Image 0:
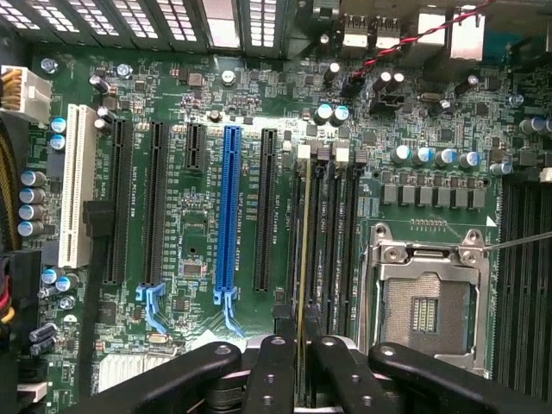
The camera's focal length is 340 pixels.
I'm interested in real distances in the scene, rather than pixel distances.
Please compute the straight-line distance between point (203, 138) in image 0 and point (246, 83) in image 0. 0.042 meters
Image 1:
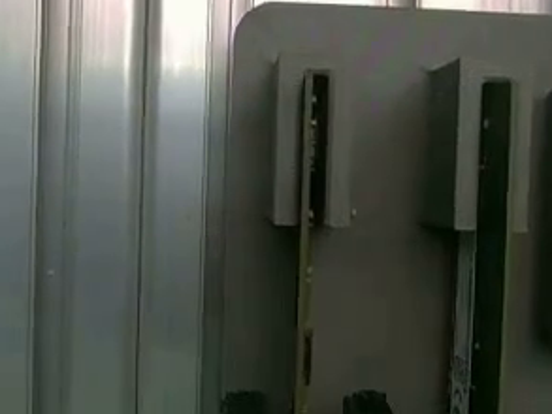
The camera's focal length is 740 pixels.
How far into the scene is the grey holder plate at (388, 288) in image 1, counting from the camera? 0.172 meters
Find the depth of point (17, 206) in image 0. 0.184 meters
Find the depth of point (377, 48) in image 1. 0.170 meters
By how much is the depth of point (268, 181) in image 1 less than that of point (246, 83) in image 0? 0.026 meters
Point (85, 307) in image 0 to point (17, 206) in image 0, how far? 0.067 meters
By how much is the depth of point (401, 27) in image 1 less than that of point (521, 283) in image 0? 0.026 meters
